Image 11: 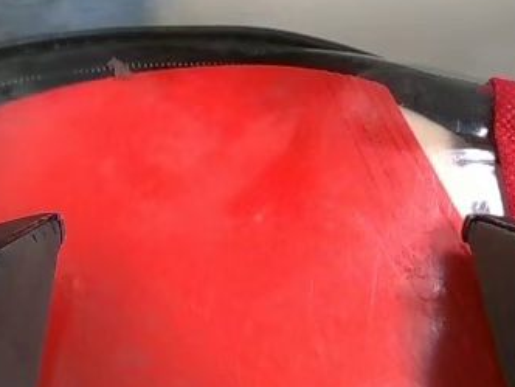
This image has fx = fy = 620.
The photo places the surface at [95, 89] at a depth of 13.9cm.
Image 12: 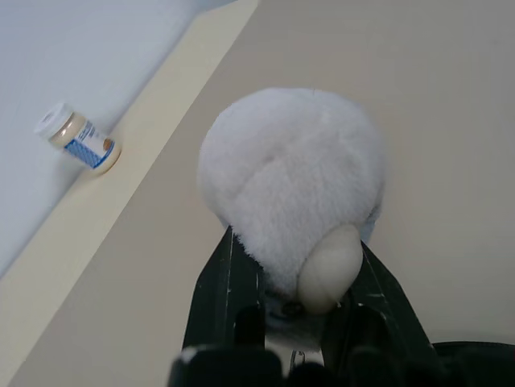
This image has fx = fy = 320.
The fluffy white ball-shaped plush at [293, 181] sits 6.6cm from the camera.
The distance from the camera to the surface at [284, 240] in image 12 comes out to 6.3cm.
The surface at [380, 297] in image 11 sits 10.6cm from the camera.
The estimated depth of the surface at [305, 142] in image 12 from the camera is 6.9cm.
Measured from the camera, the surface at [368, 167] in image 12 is 6.8cm away.
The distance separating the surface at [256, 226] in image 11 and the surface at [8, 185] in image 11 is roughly 5.2cm.
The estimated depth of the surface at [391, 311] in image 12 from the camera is 6.0cm.
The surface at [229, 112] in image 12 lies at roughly 8.0cm from the camera.
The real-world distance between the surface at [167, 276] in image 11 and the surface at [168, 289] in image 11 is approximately 0.3cm.
